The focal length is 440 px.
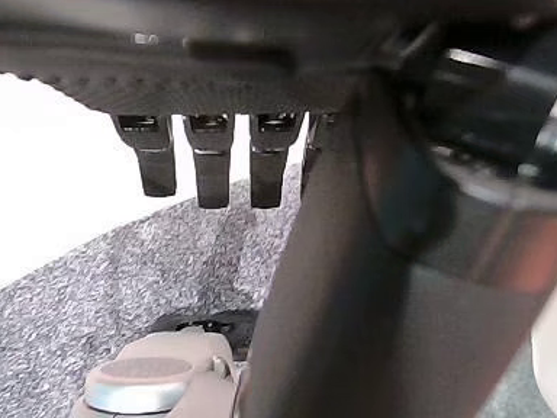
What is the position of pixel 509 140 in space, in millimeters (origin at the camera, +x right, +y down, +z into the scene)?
(27, -8, 55)

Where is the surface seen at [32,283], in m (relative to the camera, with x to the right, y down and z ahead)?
(-0.313, 0.095, 0.528)

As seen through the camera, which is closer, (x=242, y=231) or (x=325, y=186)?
(x=325, y=186)

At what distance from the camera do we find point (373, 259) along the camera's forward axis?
56 mm

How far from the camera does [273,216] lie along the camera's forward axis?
60.6 cm

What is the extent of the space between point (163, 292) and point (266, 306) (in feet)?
1.686

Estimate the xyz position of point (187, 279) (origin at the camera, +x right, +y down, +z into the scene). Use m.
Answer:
(-0.119, 0.094, 0.569)

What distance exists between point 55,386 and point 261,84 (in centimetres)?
58.0

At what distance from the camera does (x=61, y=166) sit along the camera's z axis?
56.0 centimetres

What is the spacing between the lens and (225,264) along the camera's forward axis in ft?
1.909

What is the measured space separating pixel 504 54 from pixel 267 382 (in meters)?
0.057

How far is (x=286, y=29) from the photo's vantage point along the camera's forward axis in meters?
0.053

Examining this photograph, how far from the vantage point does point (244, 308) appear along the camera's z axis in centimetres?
57.7

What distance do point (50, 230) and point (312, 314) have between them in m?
0.567

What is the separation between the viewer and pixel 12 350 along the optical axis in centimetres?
51.1

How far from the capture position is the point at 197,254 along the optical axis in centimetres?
57.7

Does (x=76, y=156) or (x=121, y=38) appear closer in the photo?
(x=121, y=38)

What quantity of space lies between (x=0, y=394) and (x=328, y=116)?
1.951 feet

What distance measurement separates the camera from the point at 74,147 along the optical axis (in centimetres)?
56.7

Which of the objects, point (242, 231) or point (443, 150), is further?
point (242, 231)

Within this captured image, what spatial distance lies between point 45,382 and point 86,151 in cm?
30.0
